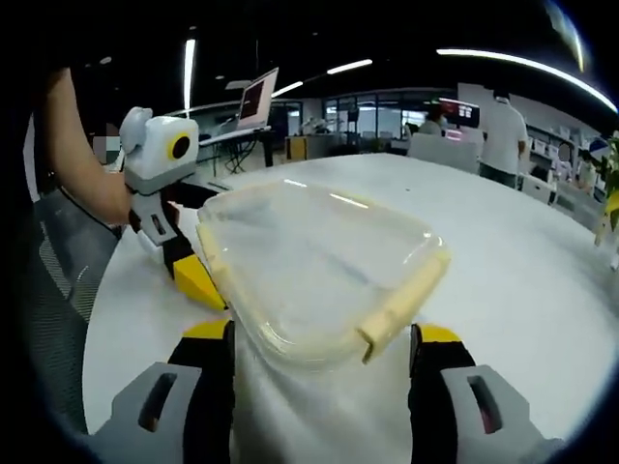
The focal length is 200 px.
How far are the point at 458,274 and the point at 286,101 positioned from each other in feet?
21.63

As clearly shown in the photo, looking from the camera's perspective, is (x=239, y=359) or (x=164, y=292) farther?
(x=164, y=292)

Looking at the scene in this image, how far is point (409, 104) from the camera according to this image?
170.28 inches

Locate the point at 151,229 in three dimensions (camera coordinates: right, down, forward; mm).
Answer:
(-134, -5, 126)

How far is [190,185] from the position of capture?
183 mm

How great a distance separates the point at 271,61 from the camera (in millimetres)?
3431

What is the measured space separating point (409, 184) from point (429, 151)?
0.84 meters

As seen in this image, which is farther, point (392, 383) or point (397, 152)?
point (397, 152)

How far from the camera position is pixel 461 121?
2.03 meters

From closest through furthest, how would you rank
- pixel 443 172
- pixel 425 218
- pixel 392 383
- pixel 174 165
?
1. pixel 392 383
2. pixel 174 165
3. pixel 425 218
4. pixel 443 172

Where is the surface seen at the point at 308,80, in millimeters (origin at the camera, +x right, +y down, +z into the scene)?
(-263, -4468, 4695)

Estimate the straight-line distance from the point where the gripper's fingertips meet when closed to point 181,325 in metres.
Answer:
0.13

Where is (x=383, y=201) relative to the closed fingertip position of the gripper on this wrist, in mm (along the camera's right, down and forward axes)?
(109, -116, 227)

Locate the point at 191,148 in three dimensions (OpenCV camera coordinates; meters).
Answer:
(-0.123, -0.085, 0.159)

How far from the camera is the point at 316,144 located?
4.84m

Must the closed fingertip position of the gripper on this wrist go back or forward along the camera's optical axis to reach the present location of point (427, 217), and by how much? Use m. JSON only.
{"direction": "forward", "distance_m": 0.166}

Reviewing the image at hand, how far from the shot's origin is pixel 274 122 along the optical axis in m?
5.25

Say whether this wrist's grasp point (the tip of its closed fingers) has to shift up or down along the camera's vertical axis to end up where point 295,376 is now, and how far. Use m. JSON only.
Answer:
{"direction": "down", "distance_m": 0.031}

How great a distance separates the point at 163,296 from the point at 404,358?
0.721 feet

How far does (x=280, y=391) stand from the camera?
3.69 inches

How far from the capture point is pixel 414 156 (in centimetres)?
111.7

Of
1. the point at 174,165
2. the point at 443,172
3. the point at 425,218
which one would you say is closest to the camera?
the point at 174,165

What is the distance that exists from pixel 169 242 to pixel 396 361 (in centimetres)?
18.4

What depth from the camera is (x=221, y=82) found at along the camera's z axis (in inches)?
154.22

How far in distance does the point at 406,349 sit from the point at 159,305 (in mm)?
217

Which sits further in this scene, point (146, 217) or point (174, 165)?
point (174, 165)

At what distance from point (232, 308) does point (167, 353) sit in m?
0.07
